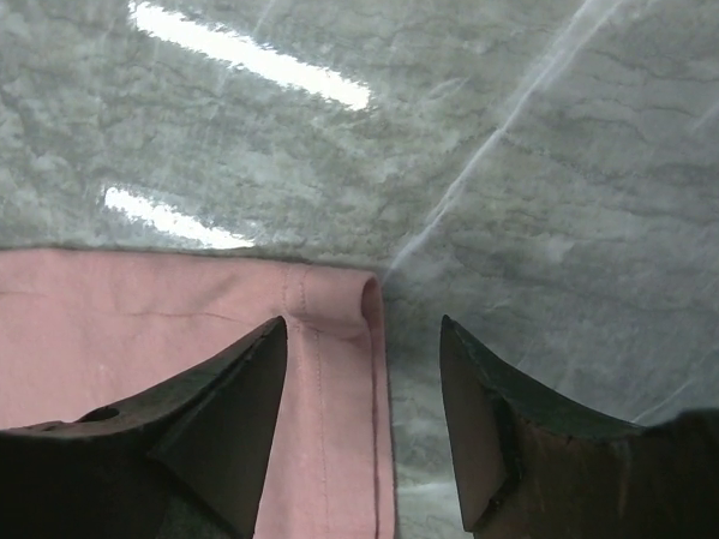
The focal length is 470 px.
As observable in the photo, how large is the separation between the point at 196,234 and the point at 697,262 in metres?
0.159

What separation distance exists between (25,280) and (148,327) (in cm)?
5.3

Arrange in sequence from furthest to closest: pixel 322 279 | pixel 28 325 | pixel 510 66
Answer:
1. pixel 28 325
2. pixel 322 279
3. pixel 510 66

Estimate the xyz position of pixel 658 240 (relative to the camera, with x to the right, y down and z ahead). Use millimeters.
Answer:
(87, -8, 133)

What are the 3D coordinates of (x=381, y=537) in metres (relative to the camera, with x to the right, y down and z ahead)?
(0.009, 0.108, 0.189)

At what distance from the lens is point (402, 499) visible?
7.15 inches

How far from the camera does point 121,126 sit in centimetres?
15.9

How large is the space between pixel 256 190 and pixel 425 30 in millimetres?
71

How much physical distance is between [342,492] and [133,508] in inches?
5.48

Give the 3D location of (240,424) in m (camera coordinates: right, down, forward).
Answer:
(-0.025, 0.032, 0.099)

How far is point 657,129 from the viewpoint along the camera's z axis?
12.4cm

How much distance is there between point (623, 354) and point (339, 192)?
103 millimetres

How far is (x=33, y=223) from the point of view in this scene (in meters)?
0.180

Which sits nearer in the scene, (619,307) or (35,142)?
(619,307)

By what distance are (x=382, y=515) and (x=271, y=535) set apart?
5.3cm

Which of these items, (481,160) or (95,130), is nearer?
(481,160)

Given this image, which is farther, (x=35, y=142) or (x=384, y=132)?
(x=35, y=142)

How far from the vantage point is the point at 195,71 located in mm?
148

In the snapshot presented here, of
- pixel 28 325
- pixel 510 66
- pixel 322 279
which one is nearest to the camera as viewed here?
pixel 510 66

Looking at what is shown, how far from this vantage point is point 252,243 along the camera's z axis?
0.531ft

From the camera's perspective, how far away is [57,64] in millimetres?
158

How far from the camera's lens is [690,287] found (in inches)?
5.29

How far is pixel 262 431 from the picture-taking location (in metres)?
0.116
